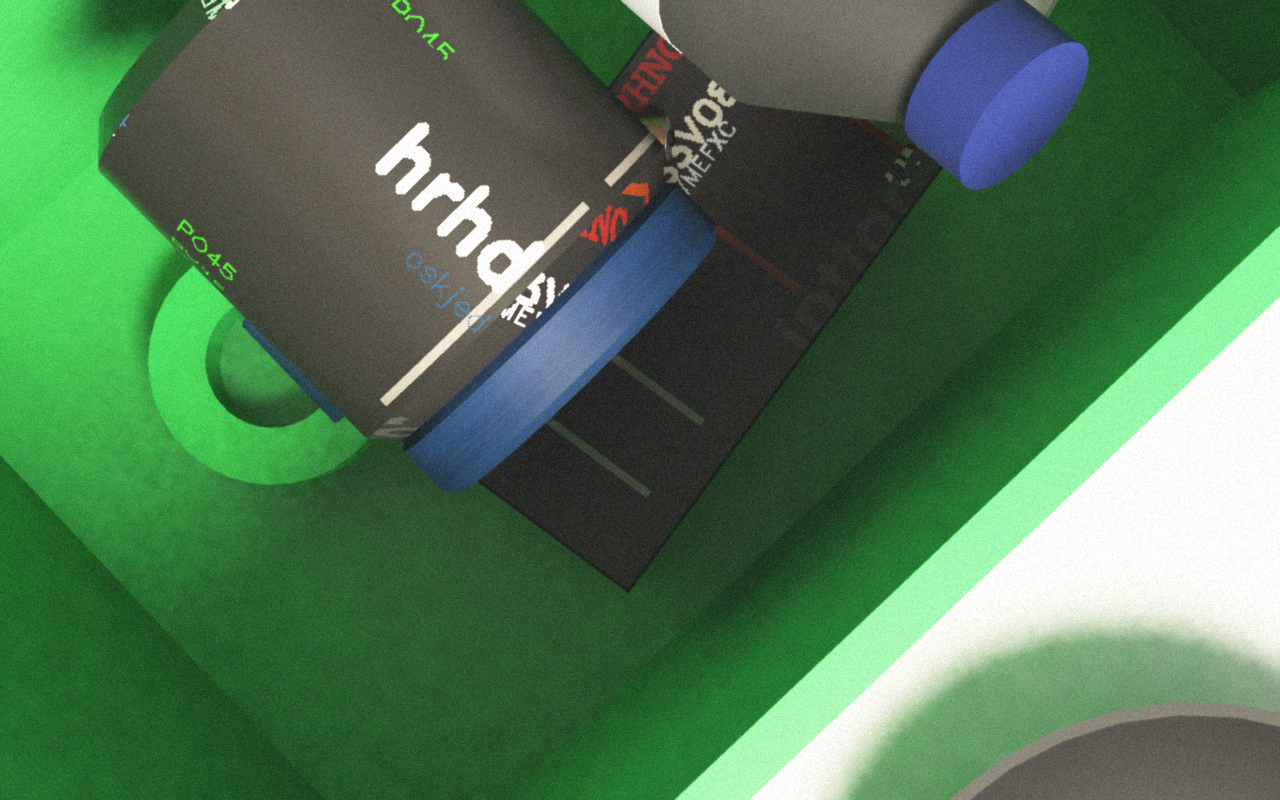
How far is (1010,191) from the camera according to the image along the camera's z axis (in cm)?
54.5

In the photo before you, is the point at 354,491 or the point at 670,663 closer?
the point at 670,663

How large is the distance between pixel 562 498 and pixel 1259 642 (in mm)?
191

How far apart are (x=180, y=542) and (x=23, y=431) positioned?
48 millimetres

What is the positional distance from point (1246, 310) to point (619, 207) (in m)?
0.121

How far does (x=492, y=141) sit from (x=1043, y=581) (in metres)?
0.221

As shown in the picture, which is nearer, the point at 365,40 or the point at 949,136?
the point at 949,136

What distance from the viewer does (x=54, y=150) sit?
513mm

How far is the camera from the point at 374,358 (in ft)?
1.309

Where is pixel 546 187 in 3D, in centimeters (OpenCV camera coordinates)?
(-1.7, -3.8, 39.3)

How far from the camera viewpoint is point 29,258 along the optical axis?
54.5 centimetres

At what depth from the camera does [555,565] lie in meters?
0.544

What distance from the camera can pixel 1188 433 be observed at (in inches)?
21.56

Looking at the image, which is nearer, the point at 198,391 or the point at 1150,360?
the point at 1150,360

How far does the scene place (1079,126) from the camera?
21.47 inches

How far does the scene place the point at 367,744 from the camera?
0.544 meters

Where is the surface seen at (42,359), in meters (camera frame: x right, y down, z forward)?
(-0.148, -0.010, 0.545)
